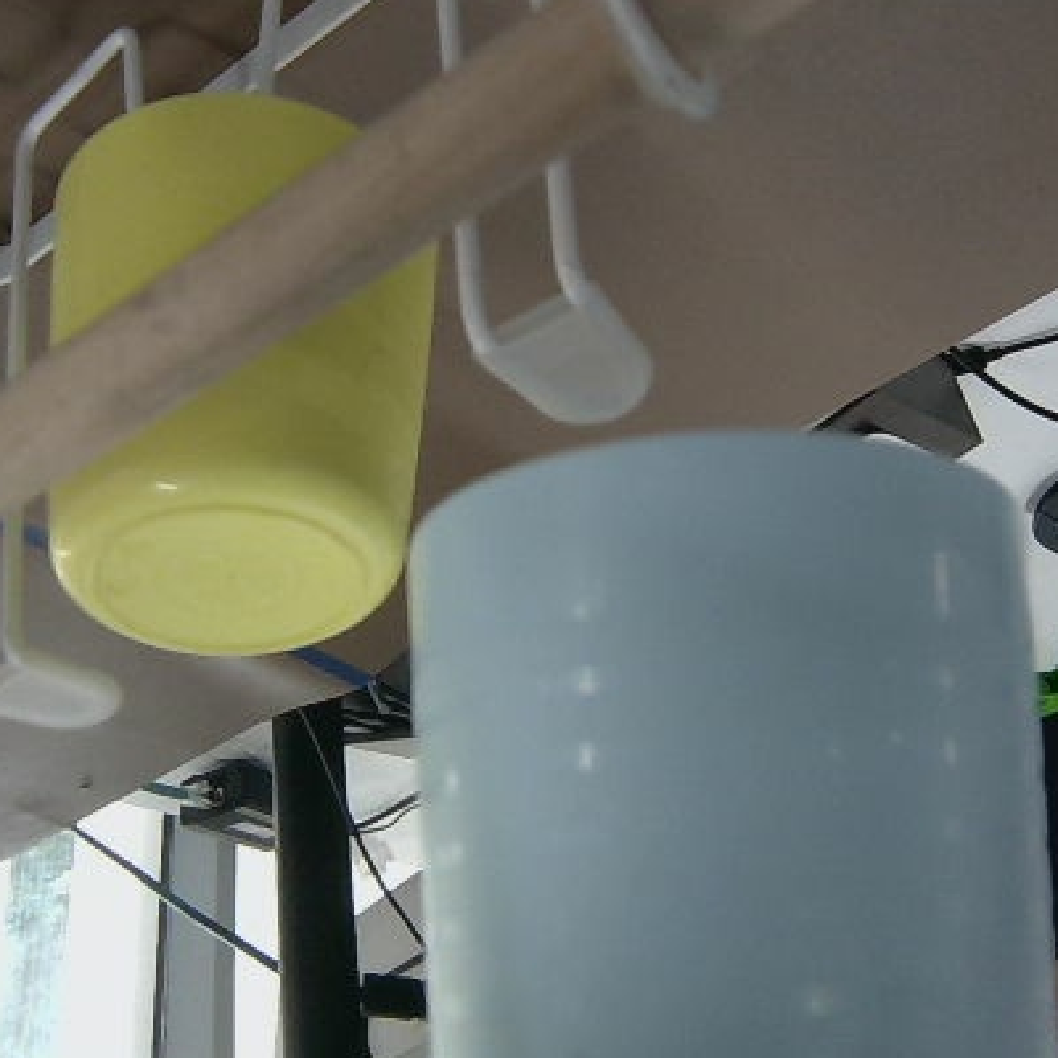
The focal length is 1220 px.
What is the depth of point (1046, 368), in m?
0.651
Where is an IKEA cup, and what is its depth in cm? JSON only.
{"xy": [731, 691], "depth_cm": 10.2}
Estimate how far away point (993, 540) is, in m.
0.122
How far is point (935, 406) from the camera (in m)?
0.561
